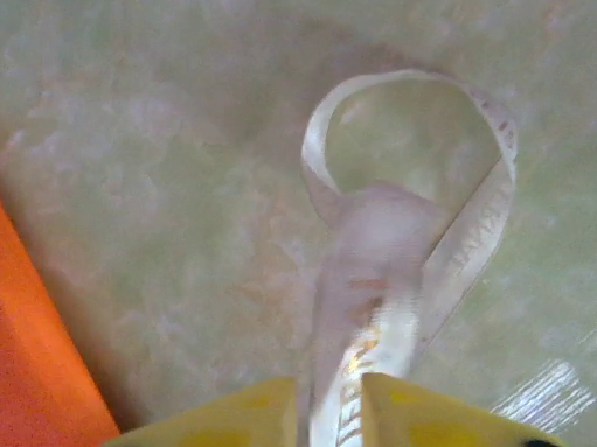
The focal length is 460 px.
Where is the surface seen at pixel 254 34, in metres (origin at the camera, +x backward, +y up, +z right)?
(-0.222, 0.092, -0.022)

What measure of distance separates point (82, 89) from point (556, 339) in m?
0.277

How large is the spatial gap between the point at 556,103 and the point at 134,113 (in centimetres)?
20.8

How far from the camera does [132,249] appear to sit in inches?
10.49

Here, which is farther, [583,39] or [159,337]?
[159,337]

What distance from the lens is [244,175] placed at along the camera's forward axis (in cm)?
23.7

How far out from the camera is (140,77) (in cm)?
24.4

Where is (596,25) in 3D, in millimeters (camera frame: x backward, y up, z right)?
(-178, 81, 122)

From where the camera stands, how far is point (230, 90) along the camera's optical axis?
0.757 feet

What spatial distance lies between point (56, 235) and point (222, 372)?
0.131m

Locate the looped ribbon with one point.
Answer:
(410, 259)

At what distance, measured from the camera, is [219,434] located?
68mm

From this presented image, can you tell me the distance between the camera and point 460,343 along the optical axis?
8.62 inches

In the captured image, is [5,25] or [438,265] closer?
[438,265]

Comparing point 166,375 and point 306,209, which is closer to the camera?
point 306,209

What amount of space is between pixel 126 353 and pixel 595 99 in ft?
0.924

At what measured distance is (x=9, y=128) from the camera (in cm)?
27.7

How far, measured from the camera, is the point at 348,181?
0.221 meters
